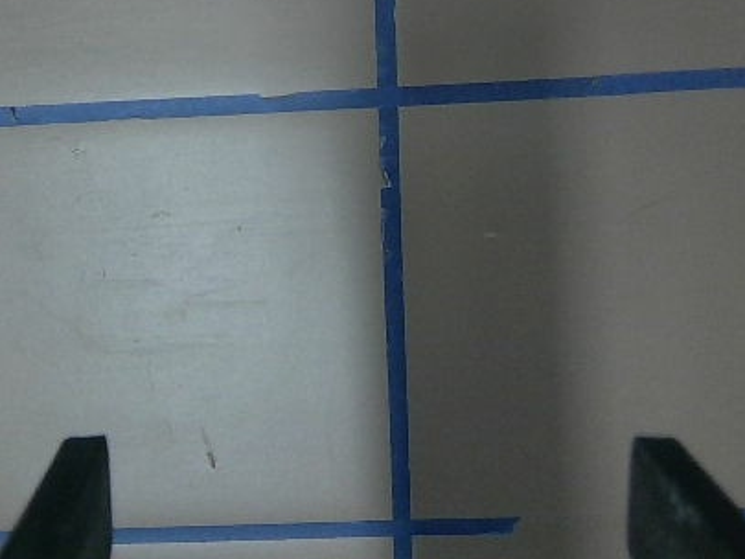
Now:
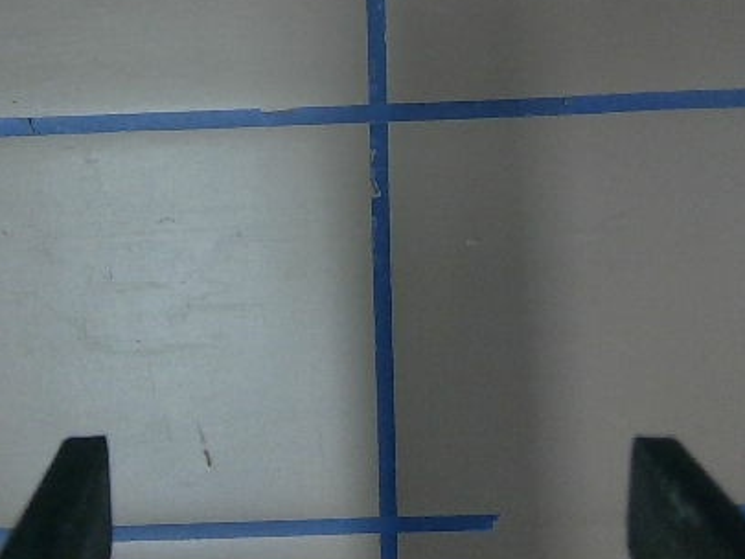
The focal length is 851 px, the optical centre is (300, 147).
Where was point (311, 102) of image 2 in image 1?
[315, 86]
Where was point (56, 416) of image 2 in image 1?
[52, 417]
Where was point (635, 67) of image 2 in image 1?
[671, 43]
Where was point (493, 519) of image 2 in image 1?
[514, 522]
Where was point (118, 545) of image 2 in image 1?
[119, 547]
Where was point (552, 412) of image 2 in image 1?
[576, 413]
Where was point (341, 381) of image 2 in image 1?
[350, 381]
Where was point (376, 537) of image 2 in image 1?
[389, 541]
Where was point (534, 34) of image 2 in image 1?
[559, 8]
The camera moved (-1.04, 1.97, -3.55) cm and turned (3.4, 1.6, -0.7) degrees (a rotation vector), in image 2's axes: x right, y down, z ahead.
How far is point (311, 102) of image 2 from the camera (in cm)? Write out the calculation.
Match in image 1: (315, 86)
Lens distortion: small
Without the rotation = (315, 86) rotated by (-3.4, -1.6, 0.7) degrees = (292, 137)
Shift in y = 137 − 102 = 35 px
Pixels from centre = 137 − 147 = -10 px
Depth = (focal length × move down − pixels from centre × move ahead) / shift = (851 × 1.97 − (-10) × (-3.55)) / 35 = (1676.47 − 35.5) / 35 = 1640.97 / 35 = 46.9 cm
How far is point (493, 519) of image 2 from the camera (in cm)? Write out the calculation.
Match in image 1: (514, 522)
Lens distortion: small
Without the rotation = (514, 522) rotated by (-3.4, -1.6, 0.7) degrees = (490, 584)
Shift in y = 584 − 519 = 65 px
Pixels from centre = 584 − 147 = 437 px
Depth = (focal length × move down − pixels from centre × move ahead) / shift = (851 × 1.97 − 437 × (-3.55)) / 65 = (1676.47 − (-1551.35)) / 65 = 3227.82 / 65 = 49.7 cm
